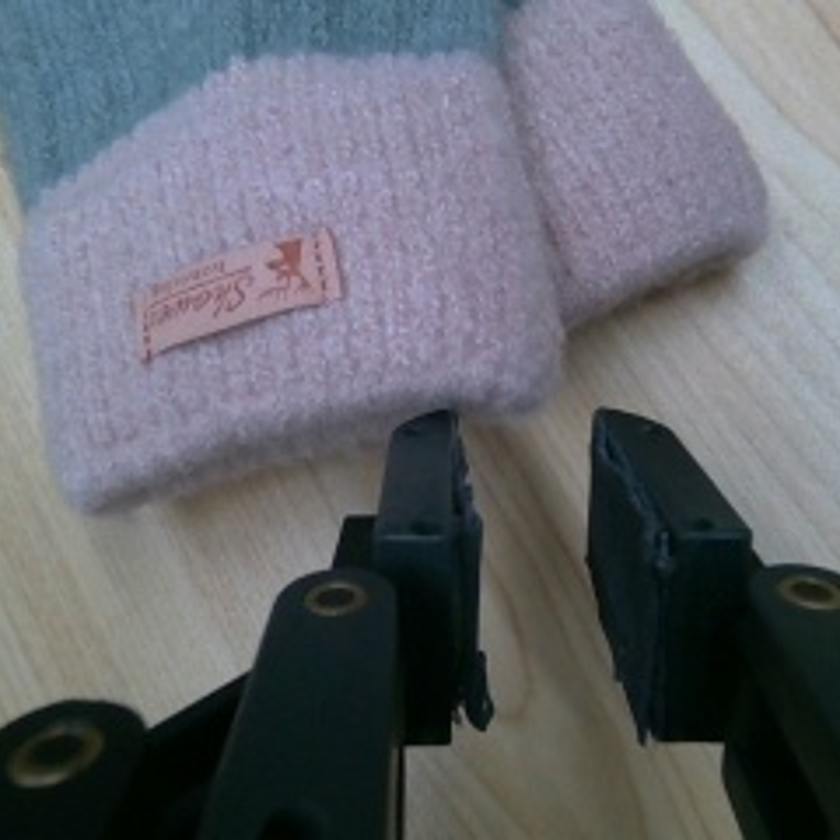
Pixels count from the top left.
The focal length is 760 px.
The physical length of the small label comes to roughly 33 mm.
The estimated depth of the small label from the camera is 117 mm.
